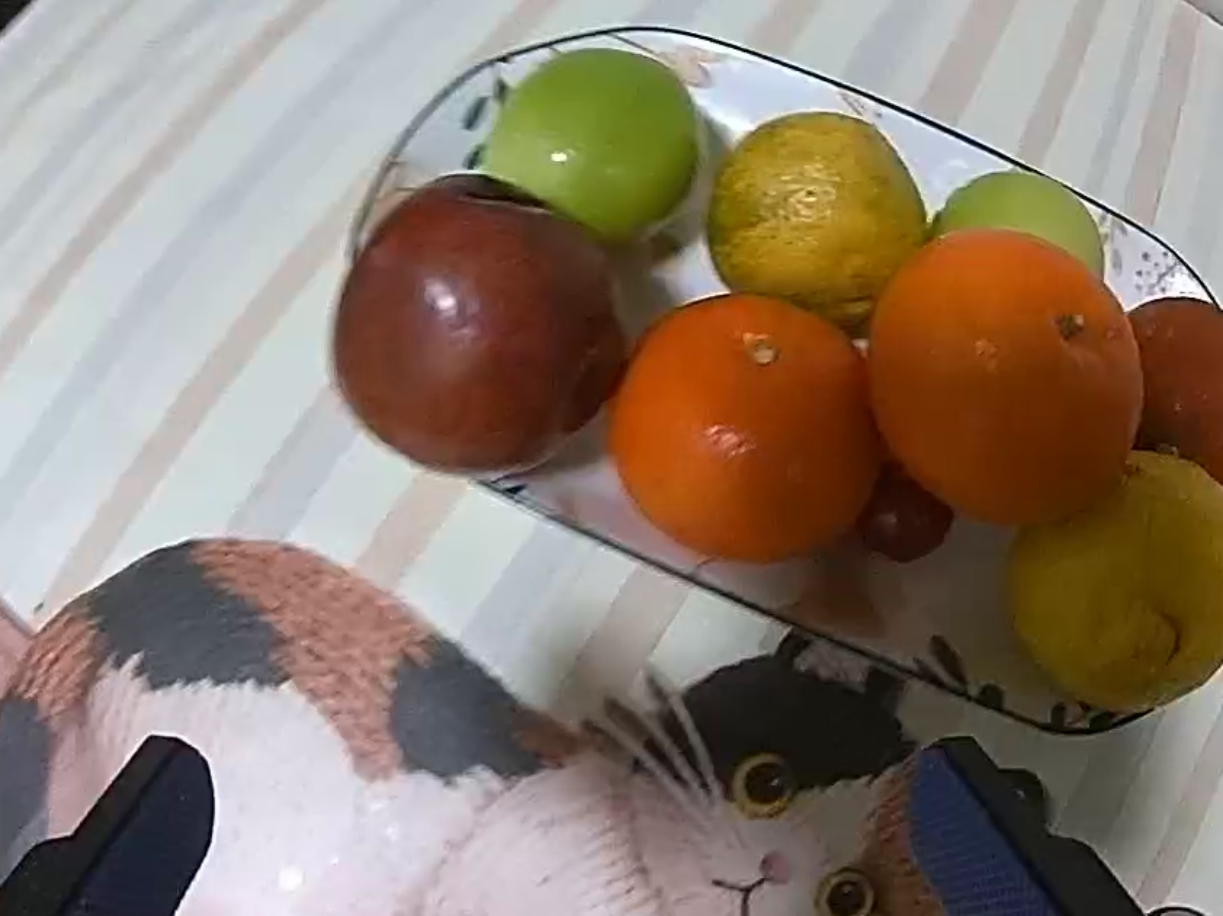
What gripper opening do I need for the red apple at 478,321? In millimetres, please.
60

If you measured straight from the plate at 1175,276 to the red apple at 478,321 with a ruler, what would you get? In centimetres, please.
21.6

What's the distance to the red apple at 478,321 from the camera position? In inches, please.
6.6

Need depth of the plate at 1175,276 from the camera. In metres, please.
0.222

